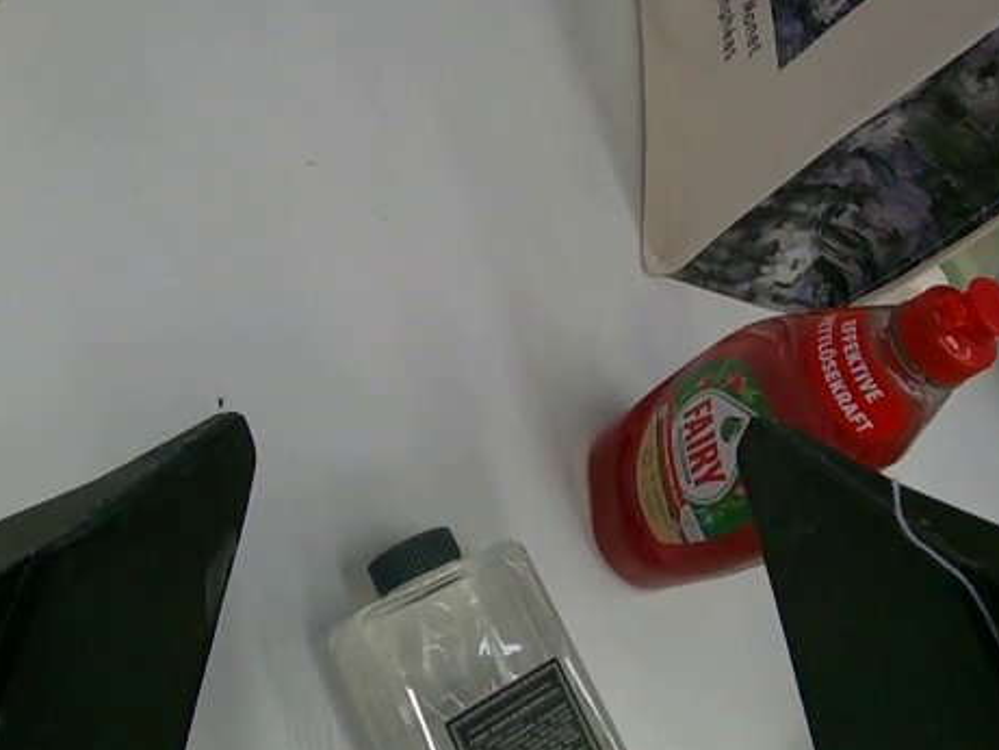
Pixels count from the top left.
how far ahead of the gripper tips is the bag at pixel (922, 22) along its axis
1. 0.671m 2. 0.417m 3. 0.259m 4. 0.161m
3
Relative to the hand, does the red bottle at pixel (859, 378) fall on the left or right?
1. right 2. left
1
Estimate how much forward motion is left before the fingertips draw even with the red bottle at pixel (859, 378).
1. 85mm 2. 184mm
1
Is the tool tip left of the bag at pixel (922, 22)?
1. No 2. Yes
2
